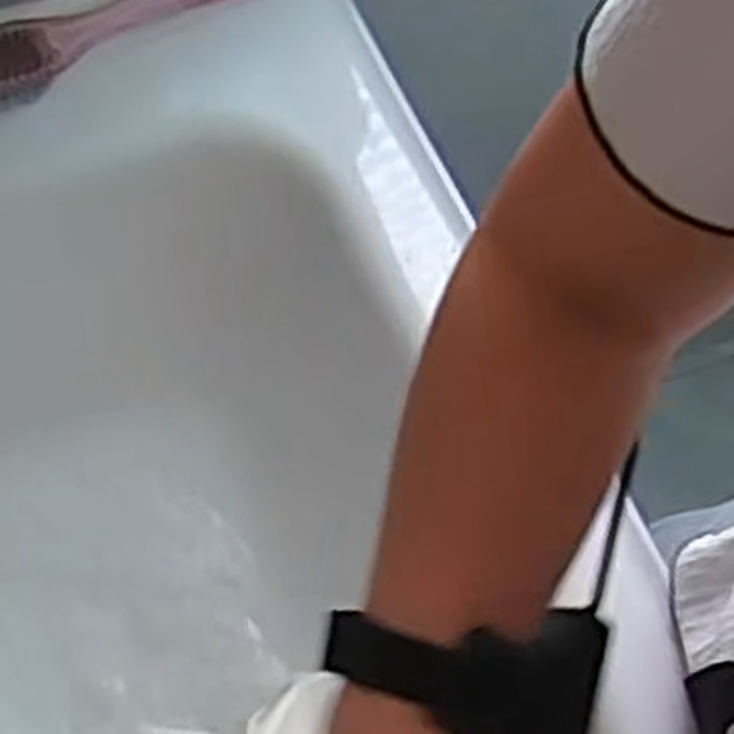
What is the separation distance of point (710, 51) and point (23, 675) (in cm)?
51.3

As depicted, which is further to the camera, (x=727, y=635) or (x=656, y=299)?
(x=727, y=635)

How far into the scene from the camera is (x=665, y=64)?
1.192ft

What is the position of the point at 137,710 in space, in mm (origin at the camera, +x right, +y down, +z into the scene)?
(-121, 181, 709)

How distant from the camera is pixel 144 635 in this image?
72.9 centimetres

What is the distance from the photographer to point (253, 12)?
77.2cm

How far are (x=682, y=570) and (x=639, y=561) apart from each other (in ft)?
0.105

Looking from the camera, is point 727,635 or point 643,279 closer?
point 643,279

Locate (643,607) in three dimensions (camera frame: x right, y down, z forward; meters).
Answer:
(0.126, 0.110, 0.620)

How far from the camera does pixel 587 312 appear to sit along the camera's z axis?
419 millimetres

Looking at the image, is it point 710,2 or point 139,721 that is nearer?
point 710,2

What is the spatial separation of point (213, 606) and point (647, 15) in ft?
1.543

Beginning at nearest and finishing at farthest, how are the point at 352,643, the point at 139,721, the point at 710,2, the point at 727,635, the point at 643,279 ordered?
1. the point at 710,2
2. the point at 643,279
3. the point at 352,643
4. the point at 727,635
5. the point at 139,721

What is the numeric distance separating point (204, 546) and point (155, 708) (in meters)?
0.092

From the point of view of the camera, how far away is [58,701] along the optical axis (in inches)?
27.84

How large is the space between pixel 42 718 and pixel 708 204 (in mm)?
478

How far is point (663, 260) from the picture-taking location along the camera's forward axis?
0.416 metres

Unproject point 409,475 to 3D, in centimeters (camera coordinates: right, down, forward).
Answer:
(1.4, 3.5, 43.6)

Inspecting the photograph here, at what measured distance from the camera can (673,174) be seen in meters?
0.379

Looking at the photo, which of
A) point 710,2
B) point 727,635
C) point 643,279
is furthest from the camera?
point 727,635

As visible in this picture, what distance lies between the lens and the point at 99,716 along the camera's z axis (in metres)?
0.706

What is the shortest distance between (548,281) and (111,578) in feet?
1.318

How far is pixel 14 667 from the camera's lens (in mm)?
710
